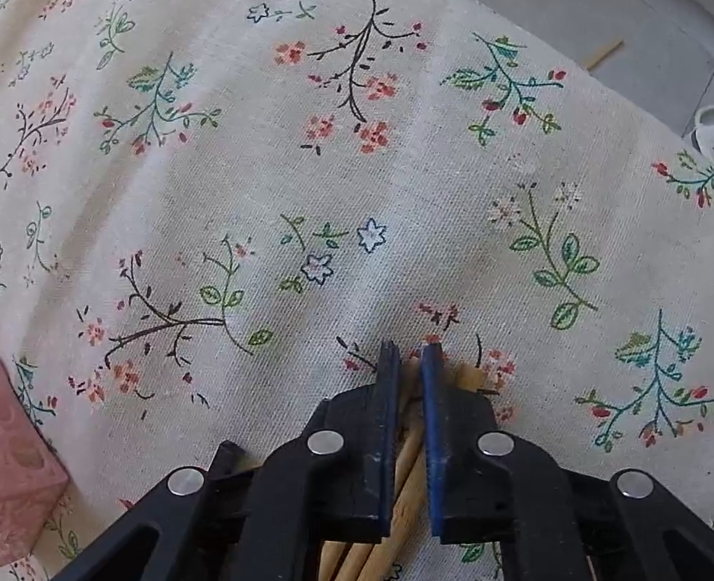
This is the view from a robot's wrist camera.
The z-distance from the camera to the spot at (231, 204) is 5.4 in.
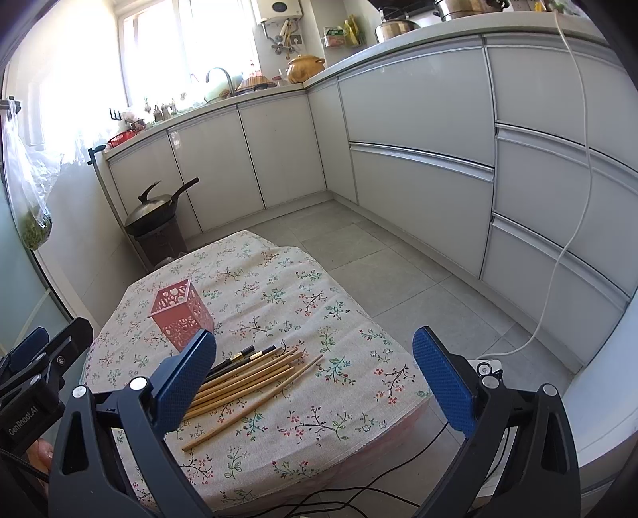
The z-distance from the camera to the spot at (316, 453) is 8.2 in.
